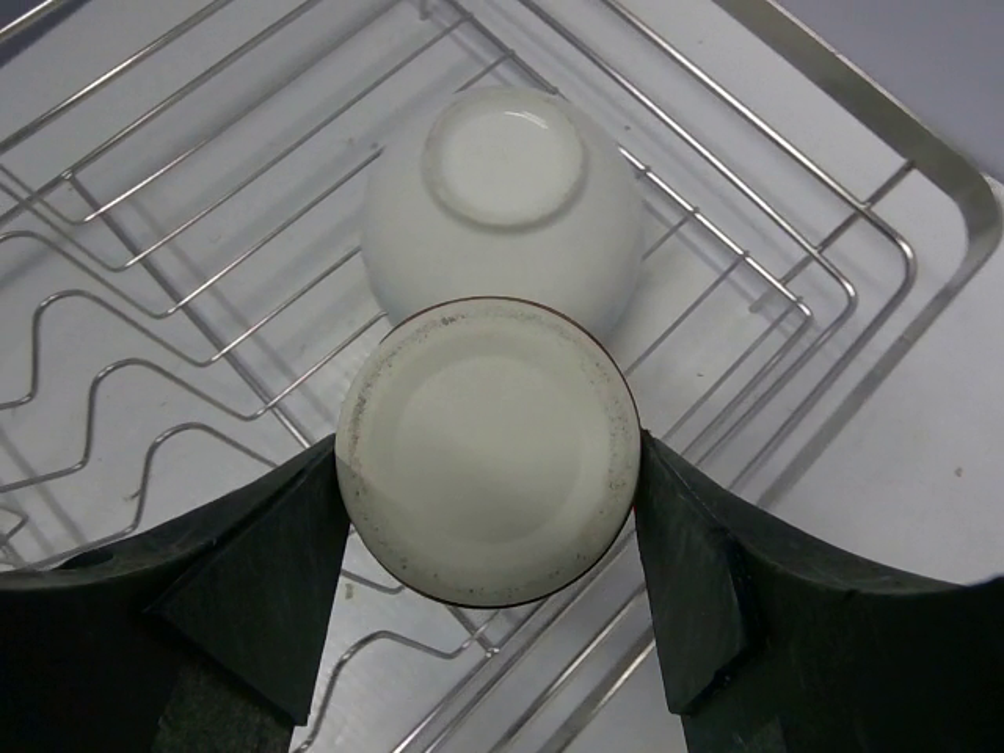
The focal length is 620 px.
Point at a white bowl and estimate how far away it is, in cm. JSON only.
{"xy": [504, 196], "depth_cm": 20.2}
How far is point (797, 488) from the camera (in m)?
0.266
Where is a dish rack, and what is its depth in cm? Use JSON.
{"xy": [193, 320], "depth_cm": 27.8}
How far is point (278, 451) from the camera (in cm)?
26.4
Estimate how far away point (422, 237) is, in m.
0.207
